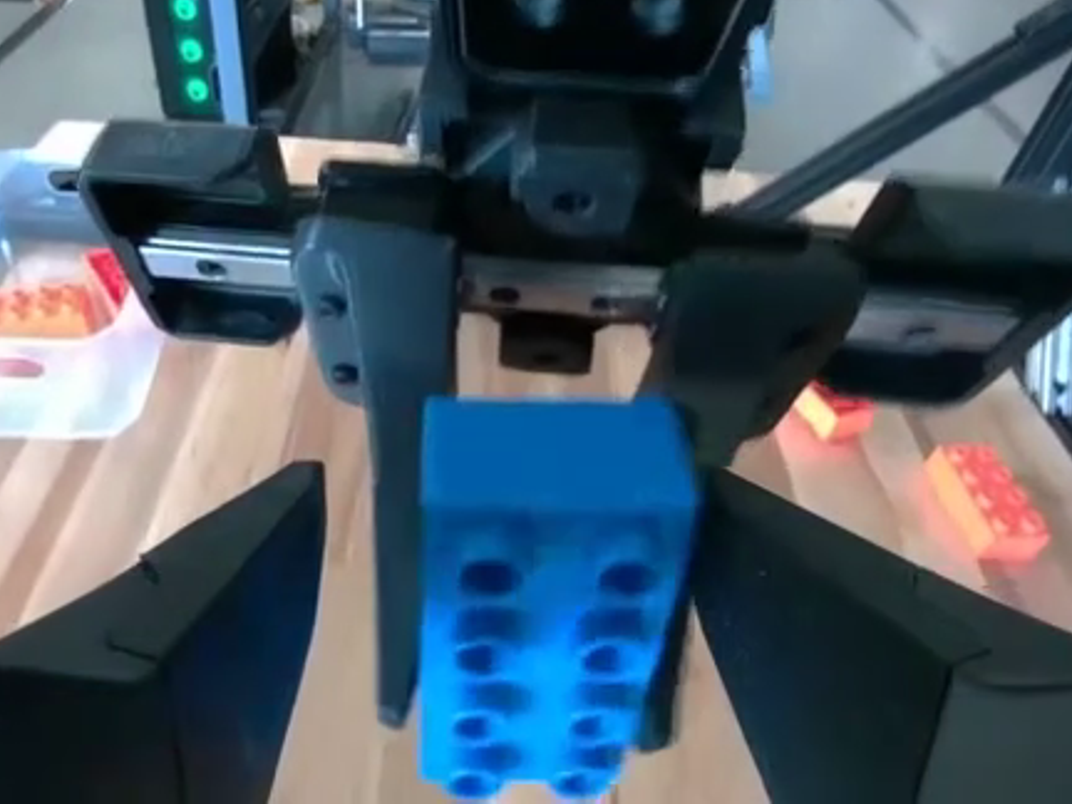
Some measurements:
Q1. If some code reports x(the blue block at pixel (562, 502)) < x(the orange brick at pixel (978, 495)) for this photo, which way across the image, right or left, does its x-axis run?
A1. Right.

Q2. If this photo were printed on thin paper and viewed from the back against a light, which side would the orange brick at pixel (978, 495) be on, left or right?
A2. Left.

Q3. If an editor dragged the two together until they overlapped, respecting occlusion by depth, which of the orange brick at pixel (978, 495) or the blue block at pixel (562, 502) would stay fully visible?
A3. The blue block.

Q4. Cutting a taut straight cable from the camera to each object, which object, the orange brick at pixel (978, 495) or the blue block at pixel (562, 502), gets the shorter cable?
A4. The blue block.

